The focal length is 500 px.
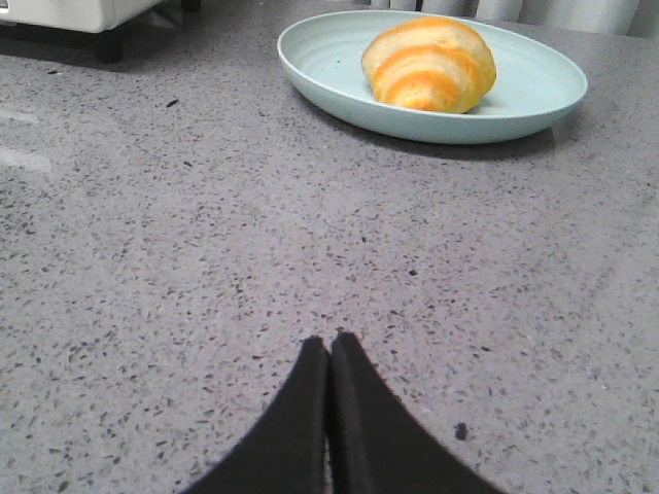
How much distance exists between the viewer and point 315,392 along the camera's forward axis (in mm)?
87

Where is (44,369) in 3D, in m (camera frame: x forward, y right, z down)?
(0.156, -0.088, 0.041)

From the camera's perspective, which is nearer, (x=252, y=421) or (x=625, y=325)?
(x=252, y=421)

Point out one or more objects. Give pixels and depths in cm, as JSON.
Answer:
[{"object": "bread", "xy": [429, 64], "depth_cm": 29.1}, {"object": "mint-green plate", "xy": [331, 77], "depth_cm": 35.9}]

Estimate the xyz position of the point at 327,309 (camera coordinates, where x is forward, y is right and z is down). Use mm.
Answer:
(186, -2, 27)

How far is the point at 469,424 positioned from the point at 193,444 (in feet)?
0.266

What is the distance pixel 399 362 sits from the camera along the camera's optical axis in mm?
169

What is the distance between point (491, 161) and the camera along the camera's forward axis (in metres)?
0.287

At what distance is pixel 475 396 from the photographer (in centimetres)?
16.2

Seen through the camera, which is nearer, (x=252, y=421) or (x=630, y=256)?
(x=252, y=421)

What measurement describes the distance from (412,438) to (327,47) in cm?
36.4

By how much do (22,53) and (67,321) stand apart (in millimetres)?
266

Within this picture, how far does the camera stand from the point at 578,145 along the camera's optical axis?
313 millimetres

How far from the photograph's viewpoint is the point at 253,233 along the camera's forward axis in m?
0.217

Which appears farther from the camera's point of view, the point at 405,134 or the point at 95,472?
the point at 405,134

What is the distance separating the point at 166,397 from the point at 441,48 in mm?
244

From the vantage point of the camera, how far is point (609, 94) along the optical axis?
38.9 centimetres

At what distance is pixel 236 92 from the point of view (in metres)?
0.335
